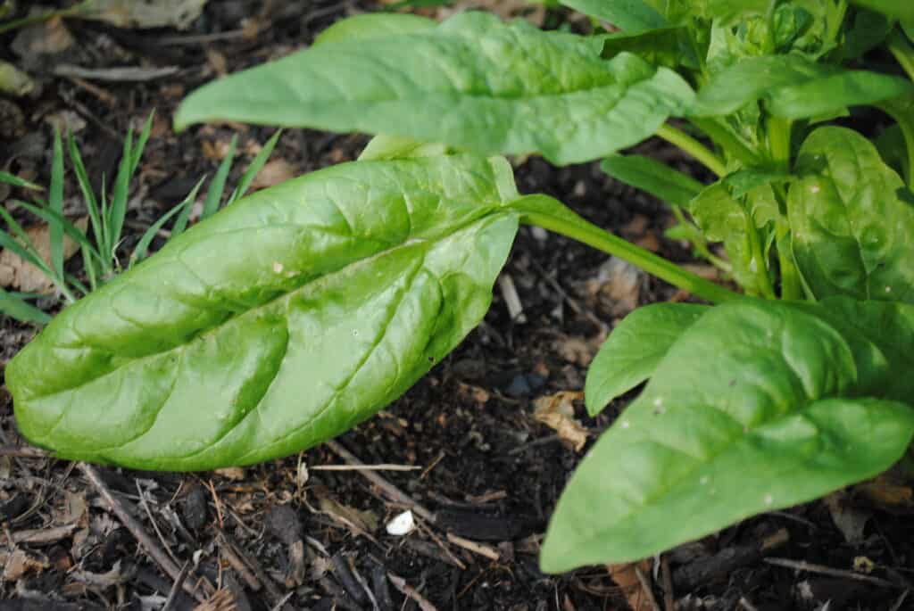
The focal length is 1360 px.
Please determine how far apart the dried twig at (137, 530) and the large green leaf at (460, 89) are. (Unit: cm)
~14.1 cm
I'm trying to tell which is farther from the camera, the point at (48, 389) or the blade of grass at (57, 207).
The blade of grass at (57, 207)
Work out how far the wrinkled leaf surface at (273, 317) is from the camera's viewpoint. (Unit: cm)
~31.7 cm
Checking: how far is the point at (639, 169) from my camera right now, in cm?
~37.6 cm
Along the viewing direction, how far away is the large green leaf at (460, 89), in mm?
~280 mm
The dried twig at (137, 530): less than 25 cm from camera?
No
